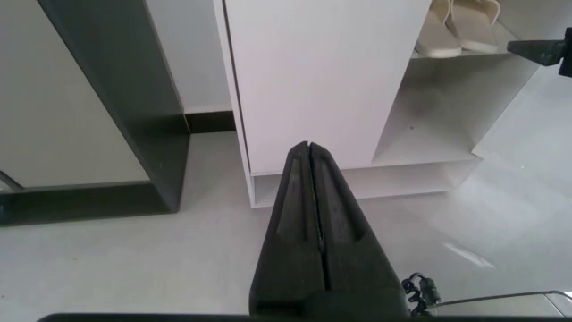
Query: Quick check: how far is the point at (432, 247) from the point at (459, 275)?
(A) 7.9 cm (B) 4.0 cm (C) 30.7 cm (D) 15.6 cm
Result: (A) 7.9 cm
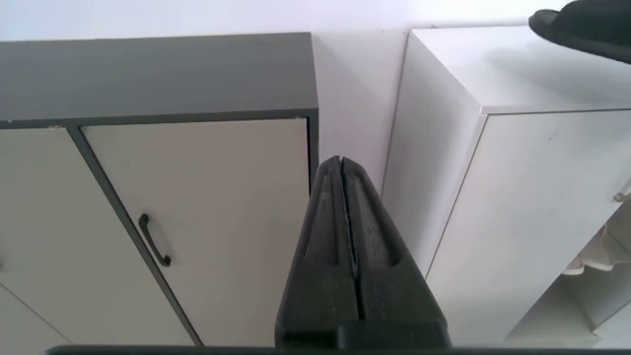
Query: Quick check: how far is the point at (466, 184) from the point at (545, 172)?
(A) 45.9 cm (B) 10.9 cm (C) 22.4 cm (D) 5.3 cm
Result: (B) 10.9 cm
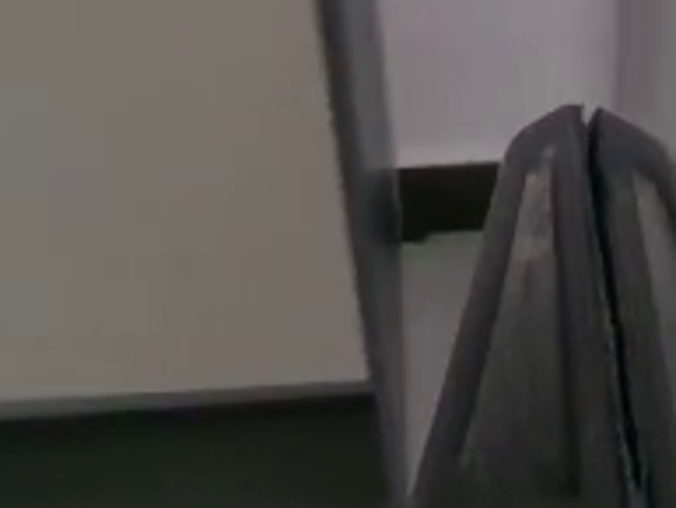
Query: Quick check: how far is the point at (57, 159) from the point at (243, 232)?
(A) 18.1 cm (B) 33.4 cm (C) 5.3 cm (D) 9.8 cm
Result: (D) 9.8 cm
